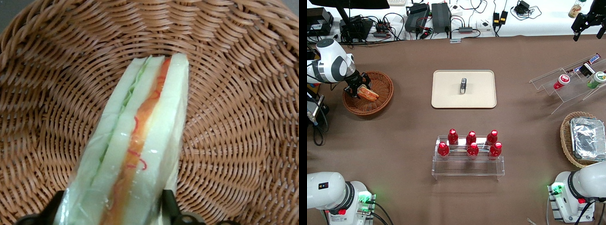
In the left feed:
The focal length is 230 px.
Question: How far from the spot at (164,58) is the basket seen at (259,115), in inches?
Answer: ~3.9 in.

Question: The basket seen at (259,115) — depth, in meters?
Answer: ~0.200 m.

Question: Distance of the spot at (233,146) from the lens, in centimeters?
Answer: ~20.5 cm.

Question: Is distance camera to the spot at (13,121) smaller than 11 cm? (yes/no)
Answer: No.

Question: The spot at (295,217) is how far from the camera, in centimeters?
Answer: ~18.9 cm.

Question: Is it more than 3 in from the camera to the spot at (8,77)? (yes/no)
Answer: Yes.

